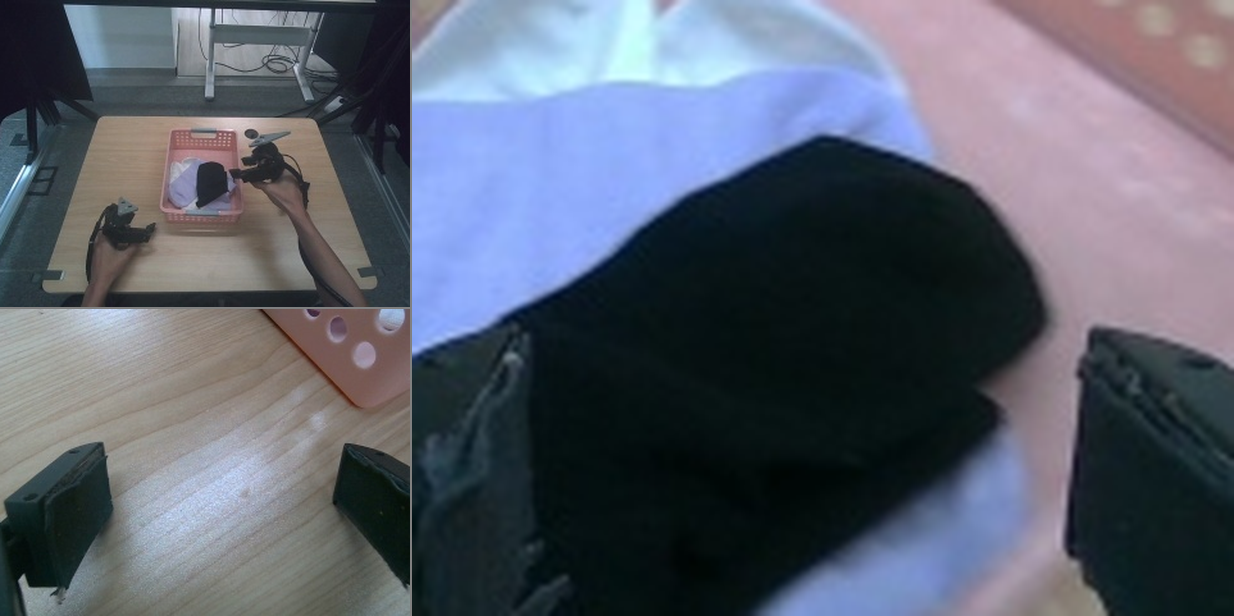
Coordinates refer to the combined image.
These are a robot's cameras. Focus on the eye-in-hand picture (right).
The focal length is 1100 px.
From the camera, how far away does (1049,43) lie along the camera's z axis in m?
0.306

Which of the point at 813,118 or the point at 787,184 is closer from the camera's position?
the point at 787,184

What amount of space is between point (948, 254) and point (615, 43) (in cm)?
10.9

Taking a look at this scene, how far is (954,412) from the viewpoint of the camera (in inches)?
8.75

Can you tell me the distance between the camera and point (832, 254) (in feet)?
0.796

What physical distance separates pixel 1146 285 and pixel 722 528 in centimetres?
12.8

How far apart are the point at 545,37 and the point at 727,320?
0.107 m

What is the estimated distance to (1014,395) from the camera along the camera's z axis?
0.822ft

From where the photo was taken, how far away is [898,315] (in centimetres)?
23.5

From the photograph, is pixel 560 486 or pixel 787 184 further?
pixel 787 184

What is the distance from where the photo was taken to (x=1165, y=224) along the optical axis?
274mm

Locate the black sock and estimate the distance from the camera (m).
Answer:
(777, 370), 0.225 m

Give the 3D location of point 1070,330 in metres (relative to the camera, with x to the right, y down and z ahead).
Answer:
(0.056, 0.005, 0.259)

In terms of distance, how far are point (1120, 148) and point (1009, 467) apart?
100 mm

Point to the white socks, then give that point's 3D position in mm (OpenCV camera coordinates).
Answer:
(571, 22), at (-68, -76, 290)

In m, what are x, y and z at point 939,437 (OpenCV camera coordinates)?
(0.022, 0.025, 0.219)

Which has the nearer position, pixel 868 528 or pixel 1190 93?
pixel 868 528

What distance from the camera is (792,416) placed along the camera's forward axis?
209 mm

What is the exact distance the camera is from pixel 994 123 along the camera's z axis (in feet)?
0.959
